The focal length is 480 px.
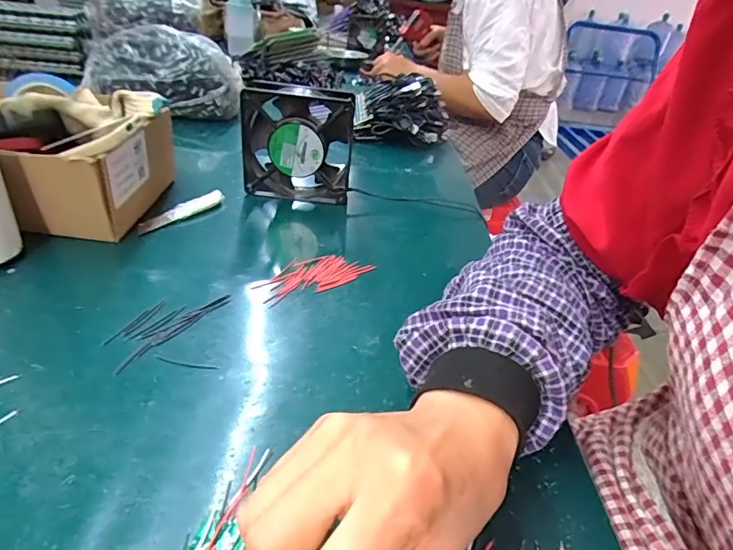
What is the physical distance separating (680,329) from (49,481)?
1.092 feet

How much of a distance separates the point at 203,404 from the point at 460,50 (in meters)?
0.997

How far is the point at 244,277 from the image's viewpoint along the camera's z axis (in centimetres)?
41.8

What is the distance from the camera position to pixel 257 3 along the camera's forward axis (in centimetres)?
154.6

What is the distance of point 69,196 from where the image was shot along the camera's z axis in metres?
0.424

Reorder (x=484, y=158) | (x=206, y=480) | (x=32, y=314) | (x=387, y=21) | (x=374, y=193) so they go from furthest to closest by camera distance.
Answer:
(x=387, y=21)
(x=484, y=158)
(x=374, y=193)
(x=32, y=314)
(x=206, y=480)

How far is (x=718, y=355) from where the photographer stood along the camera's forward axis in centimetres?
20.4

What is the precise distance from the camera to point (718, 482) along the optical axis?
202 millimetres

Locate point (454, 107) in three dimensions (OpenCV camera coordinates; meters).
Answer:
(0.201, -0.384, 1.092)

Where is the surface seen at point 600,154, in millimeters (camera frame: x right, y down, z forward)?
(160, -83, 327)

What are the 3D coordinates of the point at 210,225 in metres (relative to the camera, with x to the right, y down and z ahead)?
(-0.163, -0.051, 0.498)

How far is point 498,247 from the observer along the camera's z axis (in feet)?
1.207

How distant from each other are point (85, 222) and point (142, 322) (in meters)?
0.154

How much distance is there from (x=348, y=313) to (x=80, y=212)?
0.267m

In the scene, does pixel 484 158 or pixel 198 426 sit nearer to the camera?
pixel 198 426

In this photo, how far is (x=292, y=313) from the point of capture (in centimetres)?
38.5

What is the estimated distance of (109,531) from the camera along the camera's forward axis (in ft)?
0.757

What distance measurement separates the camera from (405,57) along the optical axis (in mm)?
1176

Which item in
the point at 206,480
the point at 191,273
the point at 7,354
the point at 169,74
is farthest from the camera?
the point at 169,74

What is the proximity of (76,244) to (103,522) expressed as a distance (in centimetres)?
29.4

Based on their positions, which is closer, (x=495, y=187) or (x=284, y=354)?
(x=284, y=354)

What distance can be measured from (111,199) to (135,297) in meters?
0.123

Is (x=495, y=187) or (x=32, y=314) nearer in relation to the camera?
(x=32, y=314)
